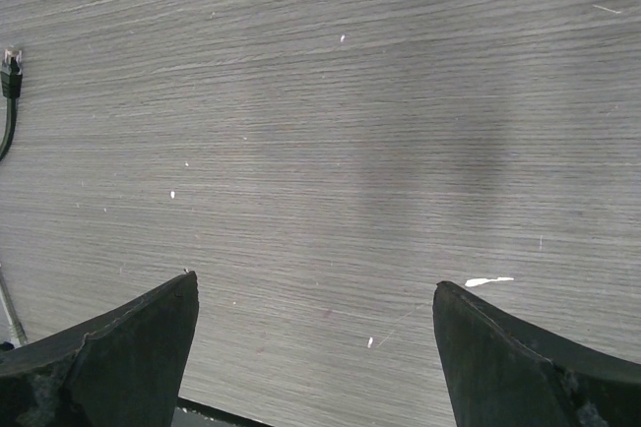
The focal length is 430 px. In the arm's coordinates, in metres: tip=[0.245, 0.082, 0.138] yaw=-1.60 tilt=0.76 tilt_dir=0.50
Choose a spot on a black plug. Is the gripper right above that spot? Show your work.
Black plug: at (11, 64)
Spot straight below the gripper: (403, 219)
Offset right in the picture ≈ -0.338 m
Offset up in the picture ≈ 0.107 m
Picture right, in the arm's axes = (cos(yaw), sin(yaw)) = (cos(-1.60), sin(-1.60)) = (-0.029, -1.000)
Picture up, in the arm's axes = (-sin(yaw), cos(yaw)) = (1.000, -0.029)
Move = offset right × picture right + offset up × picture up = -0.338 × (-0.029, -1.000) + 0.107 × (1.000, -0.029) = (0.117, 0.335) m
New position = tip + move = (0.245, 0.082) + (0.117, 0.335) = (0.362, 0.417) m
Length of the move = √(0.117² + 0.335²) = 0.355 m
Lined up (within 0.02 m)? 0.355 ≥ 0.02, so no
